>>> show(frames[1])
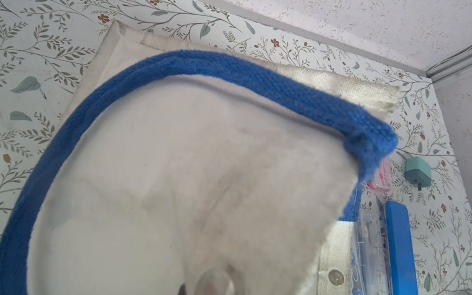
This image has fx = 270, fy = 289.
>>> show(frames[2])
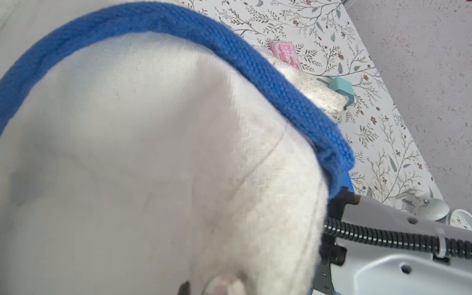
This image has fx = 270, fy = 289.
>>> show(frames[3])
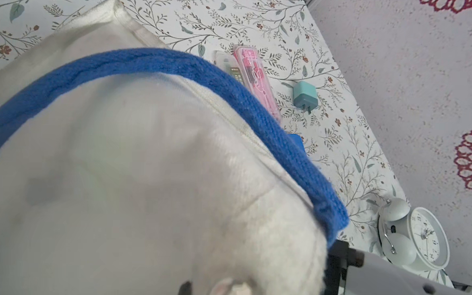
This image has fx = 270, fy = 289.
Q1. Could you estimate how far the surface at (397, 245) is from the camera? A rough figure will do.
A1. about 51 cm

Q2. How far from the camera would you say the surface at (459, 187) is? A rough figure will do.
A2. about 62 cm

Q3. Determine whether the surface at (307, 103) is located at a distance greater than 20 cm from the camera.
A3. yes

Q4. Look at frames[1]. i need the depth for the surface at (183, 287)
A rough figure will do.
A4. about 8 cm

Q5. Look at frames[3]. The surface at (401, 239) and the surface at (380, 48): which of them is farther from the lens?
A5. the surface at (380, 48)

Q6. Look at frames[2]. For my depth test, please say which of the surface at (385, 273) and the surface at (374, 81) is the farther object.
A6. the surface at (374, 81)

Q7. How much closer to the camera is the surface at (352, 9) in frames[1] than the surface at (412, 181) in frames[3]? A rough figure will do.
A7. 11 cm

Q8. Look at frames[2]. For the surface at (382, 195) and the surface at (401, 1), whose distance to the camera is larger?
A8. the surface at (401, 1)

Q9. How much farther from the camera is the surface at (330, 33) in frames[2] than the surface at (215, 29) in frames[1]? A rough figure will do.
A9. 18 cm

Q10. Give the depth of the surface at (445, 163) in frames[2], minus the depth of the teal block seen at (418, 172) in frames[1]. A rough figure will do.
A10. 11 cm

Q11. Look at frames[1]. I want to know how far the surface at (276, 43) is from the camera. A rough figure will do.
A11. about 52 cm

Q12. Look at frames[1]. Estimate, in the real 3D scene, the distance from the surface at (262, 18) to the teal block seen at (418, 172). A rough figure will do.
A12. about 41 cm

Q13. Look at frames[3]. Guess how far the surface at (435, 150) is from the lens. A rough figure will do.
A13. about 64 cm

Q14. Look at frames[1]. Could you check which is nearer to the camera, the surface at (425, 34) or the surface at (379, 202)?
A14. the surface at (379, 202)

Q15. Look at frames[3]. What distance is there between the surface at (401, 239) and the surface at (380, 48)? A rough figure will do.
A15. about 41 cm

